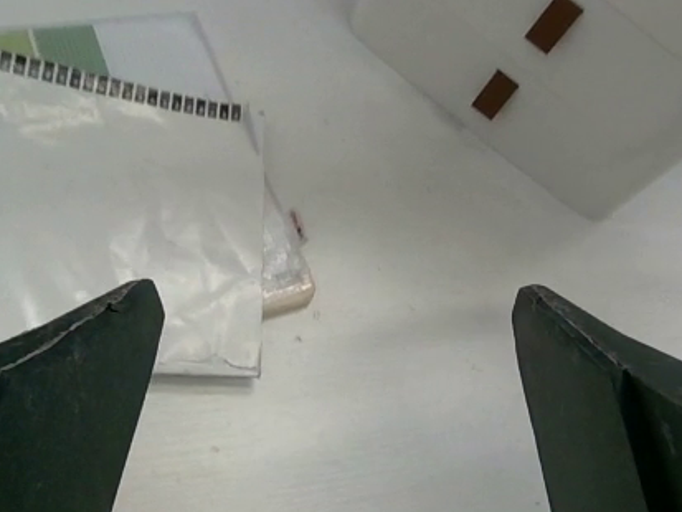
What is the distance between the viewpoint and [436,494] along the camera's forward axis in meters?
0.38

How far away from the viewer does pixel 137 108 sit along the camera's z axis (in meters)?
0.41

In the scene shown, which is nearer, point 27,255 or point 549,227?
point 27,255

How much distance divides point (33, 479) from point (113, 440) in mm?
30

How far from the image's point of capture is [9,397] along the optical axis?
9.0 centimetres

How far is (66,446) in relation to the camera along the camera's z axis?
0.354ft

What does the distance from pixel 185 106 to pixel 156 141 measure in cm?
3.4

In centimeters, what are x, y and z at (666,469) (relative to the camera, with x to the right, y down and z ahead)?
(3.9, 2.5, 7.6)

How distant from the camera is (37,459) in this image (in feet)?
0.32

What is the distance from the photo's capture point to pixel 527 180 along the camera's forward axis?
514mm

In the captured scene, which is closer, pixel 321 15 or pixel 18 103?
pixel 18 103

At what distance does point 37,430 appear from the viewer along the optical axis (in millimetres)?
98

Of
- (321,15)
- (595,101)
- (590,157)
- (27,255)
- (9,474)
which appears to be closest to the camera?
(9,474)

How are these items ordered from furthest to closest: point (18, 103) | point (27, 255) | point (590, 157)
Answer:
1. point (590, 157)
2. point (18, 103)
3. point (27, 255)

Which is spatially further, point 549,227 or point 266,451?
point 549,227

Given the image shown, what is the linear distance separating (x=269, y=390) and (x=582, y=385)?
285mm

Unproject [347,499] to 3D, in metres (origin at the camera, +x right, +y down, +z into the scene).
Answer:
(0.004, 0.133, 0.361)

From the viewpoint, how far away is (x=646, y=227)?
0.54 m

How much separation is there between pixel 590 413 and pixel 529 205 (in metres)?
0.42

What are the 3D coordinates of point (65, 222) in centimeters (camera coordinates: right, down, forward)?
(-15.6, -1.9, 37.0)

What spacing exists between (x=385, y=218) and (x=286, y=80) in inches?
5.09

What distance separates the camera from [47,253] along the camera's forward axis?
359 millimetres

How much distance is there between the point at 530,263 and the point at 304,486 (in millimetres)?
233
